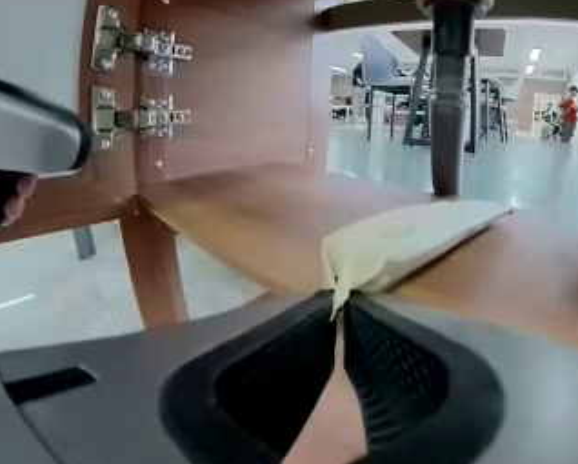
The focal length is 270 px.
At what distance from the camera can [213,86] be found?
321 millimetres

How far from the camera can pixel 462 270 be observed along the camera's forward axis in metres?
0.148

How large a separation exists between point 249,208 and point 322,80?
344 mm

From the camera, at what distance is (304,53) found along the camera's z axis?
1.328 feet

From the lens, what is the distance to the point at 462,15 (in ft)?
0.483

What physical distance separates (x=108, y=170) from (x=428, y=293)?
0.294 m

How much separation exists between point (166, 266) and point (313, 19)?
1.498 feet

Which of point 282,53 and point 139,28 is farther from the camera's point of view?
point 282,53

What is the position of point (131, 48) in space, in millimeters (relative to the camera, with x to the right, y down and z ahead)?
(-162, -164, 217)

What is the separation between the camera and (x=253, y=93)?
0.366m

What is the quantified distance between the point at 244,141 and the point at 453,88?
29.0 centimetres

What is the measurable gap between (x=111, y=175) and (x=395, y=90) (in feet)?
5.879

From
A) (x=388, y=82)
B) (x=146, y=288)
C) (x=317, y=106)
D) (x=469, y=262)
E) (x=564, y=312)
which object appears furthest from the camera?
(x=388, y=82)

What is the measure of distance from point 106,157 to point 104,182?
0.99 inches

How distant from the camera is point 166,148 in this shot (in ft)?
1.012

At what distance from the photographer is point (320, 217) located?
0.237m

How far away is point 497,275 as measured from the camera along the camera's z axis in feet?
0.449

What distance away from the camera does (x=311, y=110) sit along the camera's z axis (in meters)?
0.464

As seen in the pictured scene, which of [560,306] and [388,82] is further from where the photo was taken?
[388,82]

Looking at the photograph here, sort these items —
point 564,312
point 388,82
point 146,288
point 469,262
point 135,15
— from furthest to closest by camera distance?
1. point 388,82
2. point 146,288
3. point 135,15
4. point 469,262
5. point 564,312

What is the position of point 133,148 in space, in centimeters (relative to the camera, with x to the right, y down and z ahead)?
(-16.4, -7.8, 26.6)

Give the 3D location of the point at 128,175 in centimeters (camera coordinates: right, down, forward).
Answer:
(-16.8, -5.1, 27.1)

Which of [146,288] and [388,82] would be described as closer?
[146,288]
